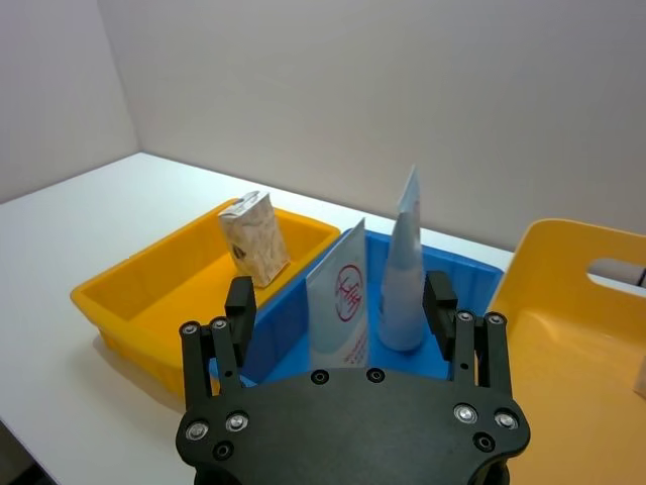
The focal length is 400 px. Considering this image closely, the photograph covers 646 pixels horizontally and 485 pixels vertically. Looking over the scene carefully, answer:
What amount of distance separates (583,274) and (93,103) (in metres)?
0.88

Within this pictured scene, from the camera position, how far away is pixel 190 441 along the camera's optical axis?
0.10 meters

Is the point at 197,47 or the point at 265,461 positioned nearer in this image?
the point at 265,461

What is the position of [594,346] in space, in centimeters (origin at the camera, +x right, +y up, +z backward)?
(25.6, -10.1, -37.2)

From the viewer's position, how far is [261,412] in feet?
0.35

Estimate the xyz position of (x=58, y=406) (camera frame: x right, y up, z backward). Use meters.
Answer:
(-0.234, -0.146, -0.344)

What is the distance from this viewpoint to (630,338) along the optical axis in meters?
0.37

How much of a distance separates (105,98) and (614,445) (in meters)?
0.94

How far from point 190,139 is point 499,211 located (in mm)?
576

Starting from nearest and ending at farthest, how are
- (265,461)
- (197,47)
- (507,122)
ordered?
(265,461)
(507,122)
(197,47)

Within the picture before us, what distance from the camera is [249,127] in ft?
2.17

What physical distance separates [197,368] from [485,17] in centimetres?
41.7

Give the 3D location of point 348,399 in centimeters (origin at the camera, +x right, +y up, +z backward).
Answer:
(0.7, -4.4, -11.0)

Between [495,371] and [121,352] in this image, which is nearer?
[495,371]

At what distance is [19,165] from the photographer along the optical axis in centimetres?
71.9

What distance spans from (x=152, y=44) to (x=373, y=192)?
0.47 m

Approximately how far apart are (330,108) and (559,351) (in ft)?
1.31

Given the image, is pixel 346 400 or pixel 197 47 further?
pixel 197 47

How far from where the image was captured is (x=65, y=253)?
0.54m

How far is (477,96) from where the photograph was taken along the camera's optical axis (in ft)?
1.42

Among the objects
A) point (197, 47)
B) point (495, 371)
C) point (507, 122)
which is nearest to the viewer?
point (495, 371)

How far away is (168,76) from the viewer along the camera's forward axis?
2.321 ft

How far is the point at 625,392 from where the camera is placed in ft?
1.08
